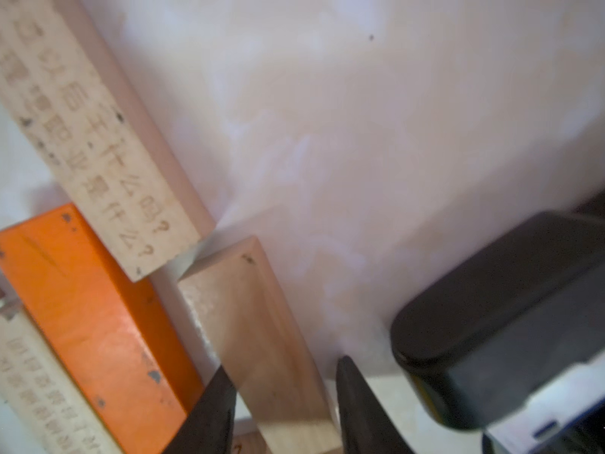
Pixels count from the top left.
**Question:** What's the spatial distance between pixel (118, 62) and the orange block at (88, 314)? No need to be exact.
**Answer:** 7 cm

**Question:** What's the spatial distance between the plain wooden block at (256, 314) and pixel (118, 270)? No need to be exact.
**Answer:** 4 cm

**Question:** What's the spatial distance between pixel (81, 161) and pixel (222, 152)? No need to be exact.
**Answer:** 4 cm

